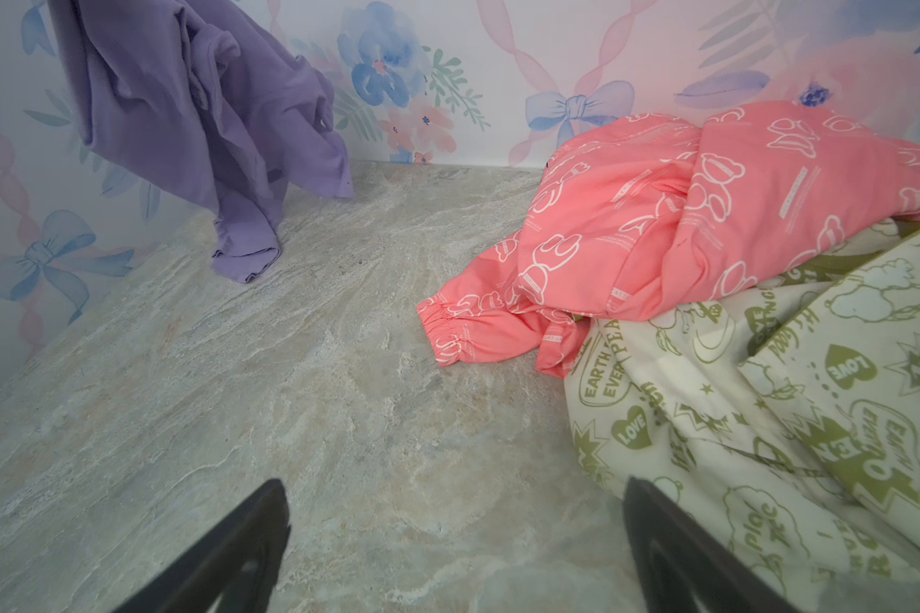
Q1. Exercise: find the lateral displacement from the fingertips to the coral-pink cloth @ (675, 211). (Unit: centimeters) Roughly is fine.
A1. 17 right

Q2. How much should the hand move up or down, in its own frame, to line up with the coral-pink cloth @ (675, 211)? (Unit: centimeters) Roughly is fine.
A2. 2 up

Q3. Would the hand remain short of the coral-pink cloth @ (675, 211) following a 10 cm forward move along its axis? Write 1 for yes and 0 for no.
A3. 1

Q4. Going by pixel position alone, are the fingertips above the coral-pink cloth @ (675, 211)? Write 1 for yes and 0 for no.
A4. 0

